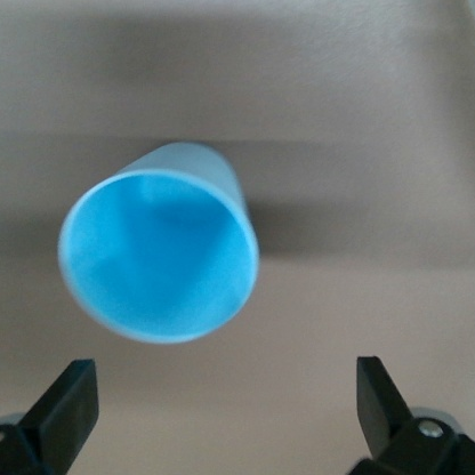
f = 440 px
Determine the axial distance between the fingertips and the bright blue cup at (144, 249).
About 6.9 cm, forward only.
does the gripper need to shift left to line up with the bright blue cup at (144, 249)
Yes
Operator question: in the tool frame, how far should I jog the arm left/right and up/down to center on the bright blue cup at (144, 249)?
You'd move 4.7 cm to the left and 2.8 cm up.
